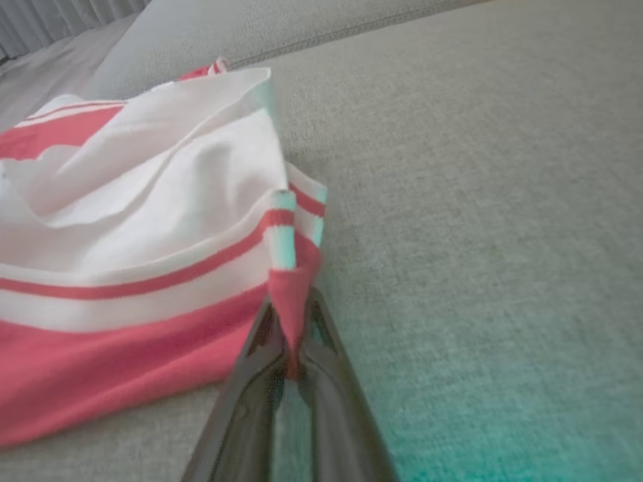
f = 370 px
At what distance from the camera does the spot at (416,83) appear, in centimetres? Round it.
Roughly 19 centimetres.
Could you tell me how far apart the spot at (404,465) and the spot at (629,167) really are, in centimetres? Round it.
About 12 centimetres.
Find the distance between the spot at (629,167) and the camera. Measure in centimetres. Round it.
About 13 centimetres.
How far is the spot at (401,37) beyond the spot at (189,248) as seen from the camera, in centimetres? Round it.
15 centimetres.
